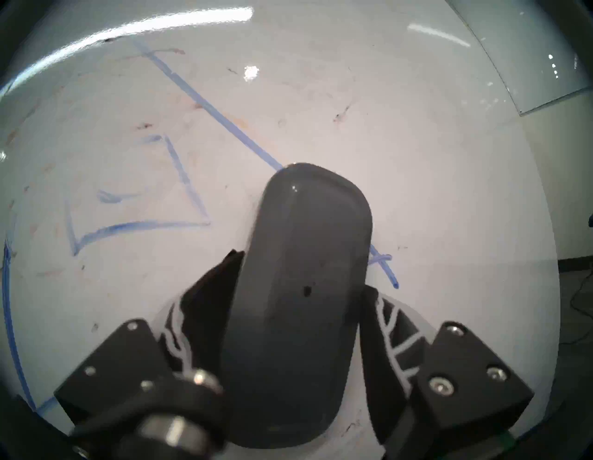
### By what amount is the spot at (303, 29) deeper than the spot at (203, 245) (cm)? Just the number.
4.3

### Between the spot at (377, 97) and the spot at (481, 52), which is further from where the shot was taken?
spot at (481, 52)

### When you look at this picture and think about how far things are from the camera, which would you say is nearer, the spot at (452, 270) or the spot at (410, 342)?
spot at (410, 342)

